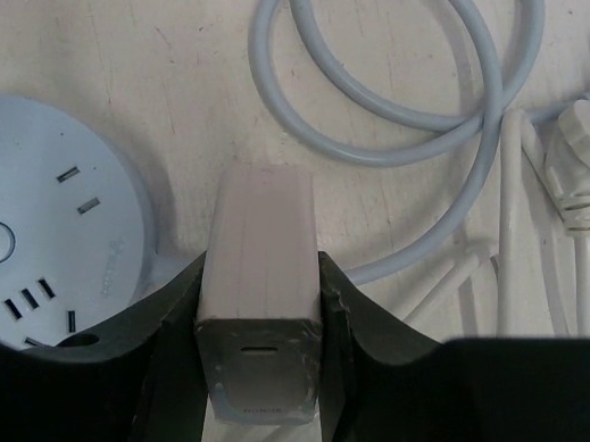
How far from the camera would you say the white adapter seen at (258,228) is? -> about 11.6 cm
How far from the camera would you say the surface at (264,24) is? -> about 18.5 cm
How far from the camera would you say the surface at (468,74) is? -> about 20.3 cm
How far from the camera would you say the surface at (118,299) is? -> about 15.2 cm
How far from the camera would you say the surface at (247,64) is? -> about 18.7 cm
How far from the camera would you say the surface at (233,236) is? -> about 11.4 cm
